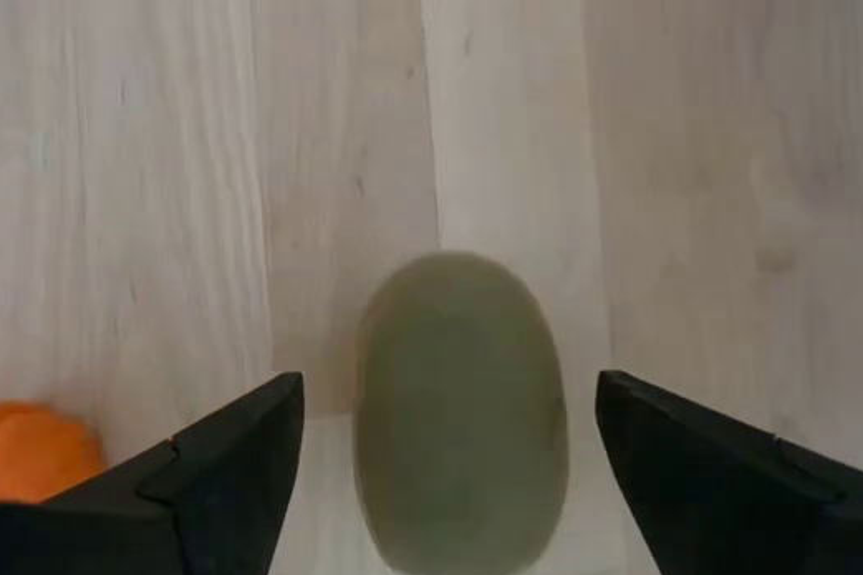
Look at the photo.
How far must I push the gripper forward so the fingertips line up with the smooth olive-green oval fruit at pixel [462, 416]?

It's 0.022 meters.

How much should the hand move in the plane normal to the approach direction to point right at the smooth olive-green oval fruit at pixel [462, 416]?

The gripper should go 0.007 meters right and 0.020 meters down.

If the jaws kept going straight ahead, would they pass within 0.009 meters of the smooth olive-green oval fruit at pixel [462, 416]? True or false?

false

